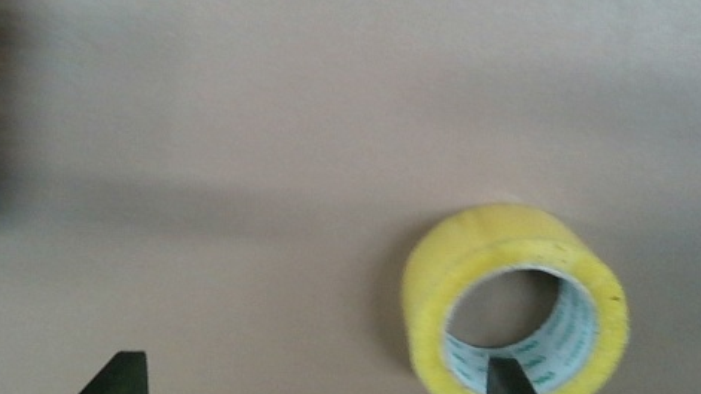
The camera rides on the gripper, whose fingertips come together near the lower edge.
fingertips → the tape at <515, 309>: 20.0 cm.
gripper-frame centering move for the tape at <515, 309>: Right 10.4 cm, down 3.4 cm.
